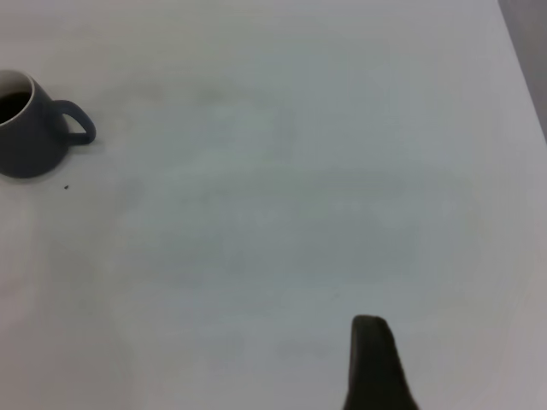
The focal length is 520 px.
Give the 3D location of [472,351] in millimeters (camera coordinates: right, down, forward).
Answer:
(184, 129, 474)

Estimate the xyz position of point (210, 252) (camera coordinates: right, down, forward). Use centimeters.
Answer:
(-5.9, 4.4, 52.7)

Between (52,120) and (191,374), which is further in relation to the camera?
(52,120)

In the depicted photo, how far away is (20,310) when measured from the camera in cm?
49.8

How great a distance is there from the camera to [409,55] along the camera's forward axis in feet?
2.159

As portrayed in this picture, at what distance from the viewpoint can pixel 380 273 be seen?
51.3 centimetres

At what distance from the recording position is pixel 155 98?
0.631 metres

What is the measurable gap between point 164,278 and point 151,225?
62mm

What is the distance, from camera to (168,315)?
493mm

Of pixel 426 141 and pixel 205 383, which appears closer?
pixel 205 383

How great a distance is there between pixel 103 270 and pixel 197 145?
0.574 ft

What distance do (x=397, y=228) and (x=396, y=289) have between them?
67mm

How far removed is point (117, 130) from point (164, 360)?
27.9 centimetres

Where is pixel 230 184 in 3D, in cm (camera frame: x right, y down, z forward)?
(-4.2, -2.8, 56.8)

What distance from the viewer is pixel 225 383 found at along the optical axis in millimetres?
461

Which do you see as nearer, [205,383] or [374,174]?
[205,383]

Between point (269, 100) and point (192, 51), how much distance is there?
0.421 feet

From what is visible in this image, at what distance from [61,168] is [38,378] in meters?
0.229

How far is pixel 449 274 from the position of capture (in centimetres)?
51.2

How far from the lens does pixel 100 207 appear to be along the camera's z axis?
55.5 centimetres

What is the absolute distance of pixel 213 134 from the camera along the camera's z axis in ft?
1.978
